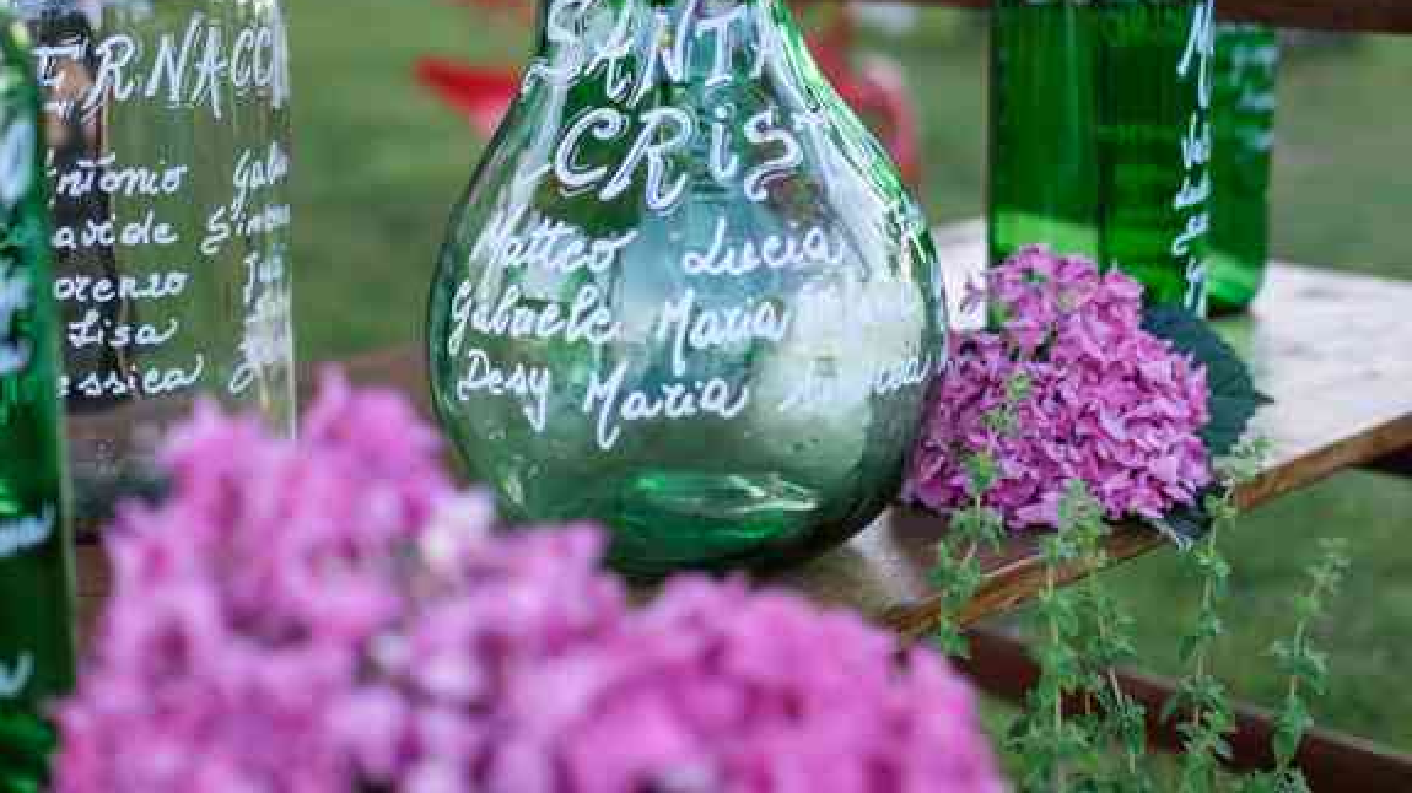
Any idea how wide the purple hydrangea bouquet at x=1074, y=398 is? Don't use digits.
fourteen centimetres
